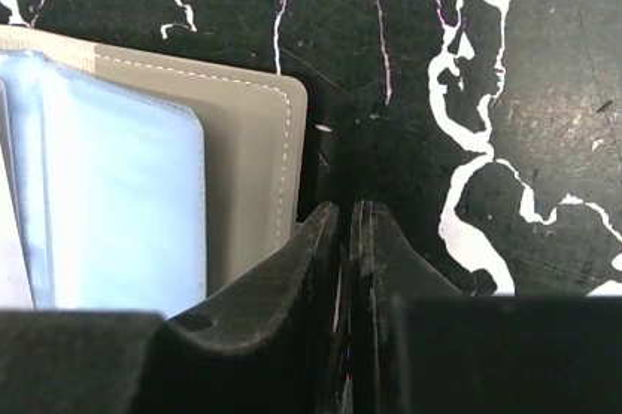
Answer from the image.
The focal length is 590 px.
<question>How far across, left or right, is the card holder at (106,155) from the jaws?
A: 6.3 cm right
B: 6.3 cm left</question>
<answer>B</answer>
